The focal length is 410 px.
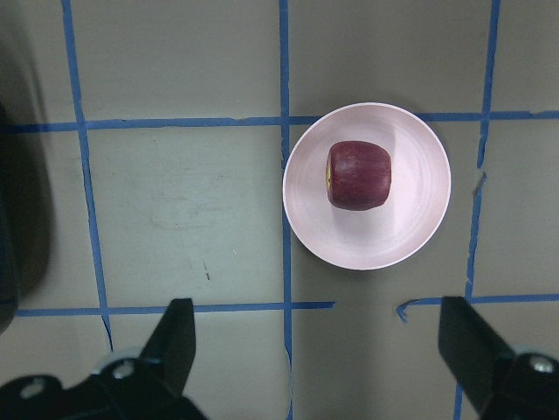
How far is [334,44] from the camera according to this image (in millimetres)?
464

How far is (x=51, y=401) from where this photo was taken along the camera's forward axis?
0.090m

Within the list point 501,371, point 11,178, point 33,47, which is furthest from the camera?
point 11,178

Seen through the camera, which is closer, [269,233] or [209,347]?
[269,233]

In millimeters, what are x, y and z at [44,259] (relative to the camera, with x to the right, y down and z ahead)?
(-304, 64, 512)

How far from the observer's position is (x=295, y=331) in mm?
544

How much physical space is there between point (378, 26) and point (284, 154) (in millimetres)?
179

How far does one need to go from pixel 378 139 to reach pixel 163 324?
0.408 meters

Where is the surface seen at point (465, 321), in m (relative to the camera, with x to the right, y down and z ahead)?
(0.054, 0.034, 0.123)

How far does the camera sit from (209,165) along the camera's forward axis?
19.34 inches

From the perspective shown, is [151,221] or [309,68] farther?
[151,221]

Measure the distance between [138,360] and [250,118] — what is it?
0.404 metres

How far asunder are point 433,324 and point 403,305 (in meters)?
0.051

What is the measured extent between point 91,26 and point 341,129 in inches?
11.91

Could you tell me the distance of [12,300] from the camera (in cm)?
48.4

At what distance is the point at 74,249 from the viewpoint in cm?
51.0

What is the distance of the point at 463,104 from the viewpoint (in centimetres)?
48.3

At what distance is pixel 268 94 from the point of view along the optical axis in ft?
1.557

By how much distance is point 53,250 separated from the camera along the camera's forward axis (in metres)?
0.510

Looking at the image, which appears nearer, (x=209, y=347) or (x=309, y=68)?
(x=309, y=68)

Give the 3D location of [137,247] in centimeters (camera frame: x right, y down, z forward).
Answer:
(-18.7, 4.9, 51.2)

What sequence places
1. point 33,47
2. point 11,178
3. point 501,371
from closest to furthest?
point 501,371, point 33,47, point 11,178

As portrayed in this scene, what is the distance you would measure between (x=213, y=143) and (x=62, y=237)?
22.4 centimetres
